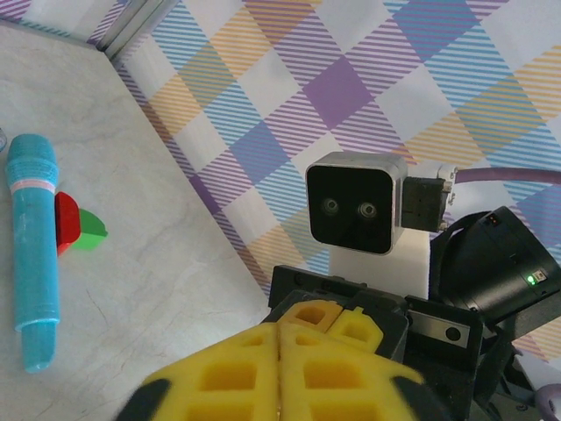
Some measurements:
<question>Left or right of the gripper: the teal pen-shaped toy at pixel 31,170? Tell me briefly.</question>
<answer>Confirmed: left.</answer>
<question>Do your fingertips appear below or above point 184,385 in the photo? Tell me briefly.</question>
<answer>In the photo, the fingertips are above point 184,385.</answer>
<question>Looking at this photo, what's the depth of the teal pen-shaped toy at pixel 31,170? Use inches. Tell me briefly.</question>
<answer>Somewhere near 13.2 inches.</answer>
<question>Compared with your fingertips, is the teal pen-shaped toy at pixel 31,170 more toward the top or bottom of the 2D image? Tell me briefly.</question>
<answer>The teal pen-shaped toy at pixel 31,170 is nearer the top of the 2D image than the fingertips.</answer>
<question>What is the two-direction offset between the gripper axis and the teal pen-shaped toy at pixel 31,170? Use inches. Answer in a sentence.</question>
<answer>Move the gripper 9.5 inches left and 1.5 inches down.</answer>
